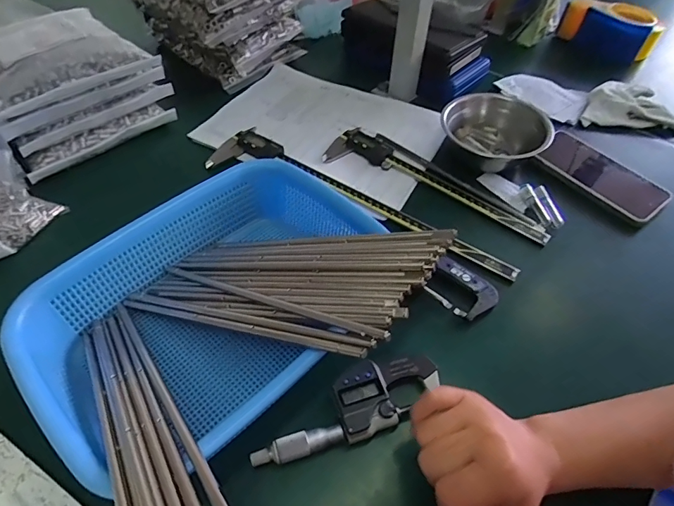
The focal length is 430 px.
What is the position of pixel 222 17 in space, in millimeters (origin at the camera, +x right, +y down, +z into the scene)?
(-150, -309, 566)

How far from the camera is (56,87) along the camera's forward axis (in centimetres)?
46.7

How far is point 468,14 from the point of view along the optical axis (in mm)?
696

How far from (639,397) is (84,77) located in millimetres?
614

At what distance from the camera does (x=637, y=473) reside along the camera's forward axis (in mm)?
283

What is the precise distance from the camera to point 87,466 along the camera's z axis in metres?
0.265

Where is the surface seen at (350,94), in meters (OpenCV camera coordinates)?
(0.019, -0.231, 0.633)

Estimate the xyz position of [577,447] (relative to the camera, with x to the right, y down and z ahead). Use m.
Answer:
(0.164, 0.133, 0.301)

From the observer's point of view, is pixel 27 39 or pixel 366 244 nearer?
pixel 366 244

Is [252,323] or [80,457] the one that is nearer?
[80,457]

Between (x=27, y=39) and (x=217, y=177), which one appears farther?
(x=27, y=39)

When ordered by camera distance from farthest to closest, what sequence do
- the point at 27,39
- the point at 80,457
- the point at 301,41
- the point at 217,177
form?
the point at 301,41 → the point at 27,39 → the point at 217,177 → the point at 80,457

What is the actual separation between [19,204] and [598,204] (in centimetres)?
63.7

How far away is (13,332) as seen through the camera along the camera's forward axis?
31.8 cm

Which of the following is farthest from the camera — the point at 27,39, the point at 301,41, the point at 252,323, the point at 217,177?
the point at 301,41

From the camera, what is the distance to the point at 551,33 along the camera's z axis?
0.746 metres

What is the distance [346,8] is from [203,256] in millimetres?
454

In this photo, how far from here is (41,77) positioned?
0.467 m

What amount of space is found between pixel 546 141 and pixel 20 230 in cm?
58.9

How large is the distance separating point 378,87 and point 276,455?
0.515m

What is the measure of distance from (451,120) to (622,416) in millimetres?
354

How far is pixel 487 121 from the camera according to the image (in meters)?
0.565

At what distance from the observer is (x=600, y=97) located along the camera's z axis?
1.950 ft
